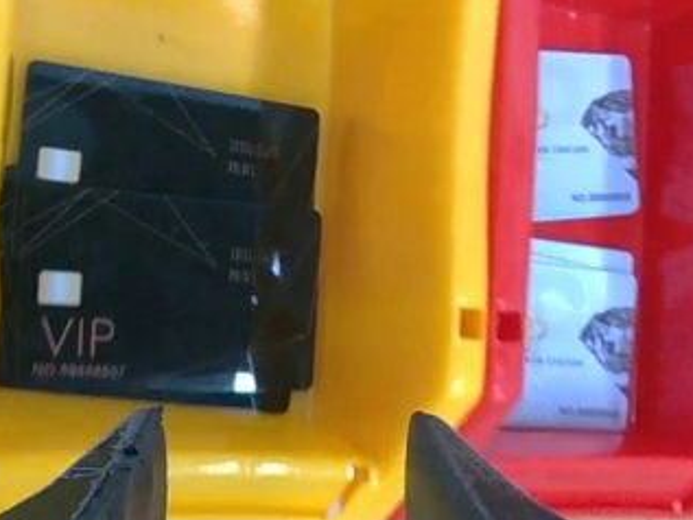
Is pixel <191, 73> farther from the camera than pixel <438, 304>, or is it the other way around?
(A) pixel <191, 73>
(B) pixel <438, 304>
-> A
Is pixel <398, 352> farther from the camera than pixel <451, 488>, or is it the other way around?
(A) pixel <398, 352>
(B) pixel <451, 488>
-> A
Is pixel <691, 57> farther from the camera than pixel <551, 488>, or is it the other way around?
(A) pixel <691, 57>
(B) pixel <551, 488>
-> A
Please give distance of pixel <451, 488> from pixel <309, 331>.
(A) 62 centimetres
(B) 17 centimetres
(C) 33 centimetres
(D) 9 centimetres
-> B
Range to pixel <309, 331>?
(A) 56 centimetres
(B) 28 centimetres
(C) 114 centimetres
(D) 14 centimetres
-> B
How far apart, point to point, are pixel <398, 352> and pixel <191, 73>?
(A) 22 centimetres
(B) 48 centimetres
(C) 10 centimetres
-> C
